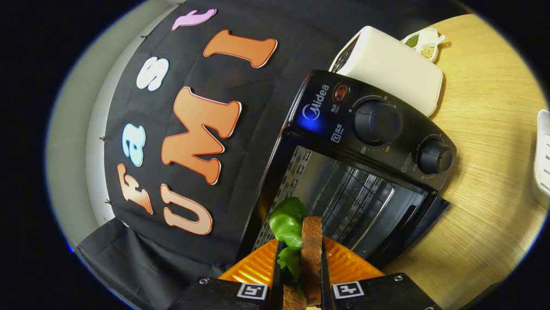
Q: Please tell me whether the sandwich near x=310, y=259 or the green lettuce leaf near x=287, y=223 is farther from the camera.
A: The green lettuce leaf is deeper.
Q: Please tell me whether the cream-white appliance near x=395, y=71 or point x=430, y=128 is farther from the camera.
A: The cream-white appliance near x=395, y=71 is deeper.
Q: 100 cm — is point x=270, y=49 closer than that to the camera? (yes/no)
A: Yes
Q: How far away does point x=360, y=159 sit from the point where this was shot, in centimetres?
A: That's 11.2 cm.
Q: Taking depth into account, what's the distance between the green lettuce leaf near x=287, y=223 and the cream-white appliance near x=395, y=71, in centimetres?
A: Straight line: 21.7 cm.
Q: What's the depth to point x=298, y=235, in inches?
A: That's 4.5 in.
